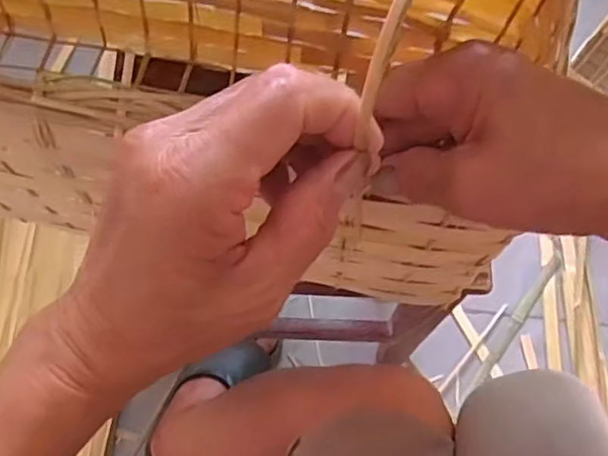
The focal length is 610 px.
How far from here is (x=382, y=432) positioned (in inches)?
14.71

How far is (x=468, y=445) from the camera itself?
37.9cm

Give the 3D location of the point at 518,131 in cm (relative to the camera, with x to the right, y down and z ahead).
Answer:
(7.7, -3.4, 22.8)

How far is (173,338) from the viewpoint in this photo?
0.670 feet

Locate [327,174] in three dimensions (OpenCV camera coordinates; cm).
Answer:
(0.8, -1.8, 21.8)

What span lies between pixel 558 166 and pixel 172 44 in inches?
15.85

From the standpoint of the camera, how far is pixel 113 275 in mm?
200

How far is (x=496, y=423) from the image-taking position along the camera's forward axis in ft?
1.21

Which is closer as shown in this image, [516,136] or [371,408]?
[516,136]

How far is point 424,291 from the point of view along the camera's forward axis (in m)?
0.44

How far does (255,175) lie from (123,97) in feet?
0.47

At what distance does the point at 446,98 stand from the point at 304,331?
461 millimetres

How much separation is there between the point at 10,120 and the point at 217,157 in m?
0.18

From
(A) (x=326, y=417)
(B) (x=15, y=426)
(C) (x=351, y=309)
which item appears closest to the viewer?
(B) (x=15, y=426)

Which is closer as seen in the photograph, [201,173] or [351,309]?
[201,173]

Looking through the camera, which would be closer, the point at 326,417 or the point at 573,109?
the point at 573,109

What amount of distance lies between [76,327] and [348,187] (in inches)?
4.30

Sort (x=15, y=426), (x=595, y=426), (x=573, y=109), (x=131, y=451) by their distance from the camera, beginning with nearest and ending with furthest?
(x=15, y=426) < (x=573, y=109) < (x=595, y=426) < (x=131, y=451)

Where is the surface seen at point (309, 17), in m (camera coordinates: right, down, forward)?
(0.003, -0.164, 0.492)

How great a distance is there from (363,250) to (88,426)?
20.5cm

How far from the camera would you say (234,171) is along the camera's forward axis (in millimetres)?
184

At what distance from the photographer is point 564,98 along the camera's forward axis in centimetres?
22.9

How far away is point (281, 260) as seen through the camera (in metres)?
0.21
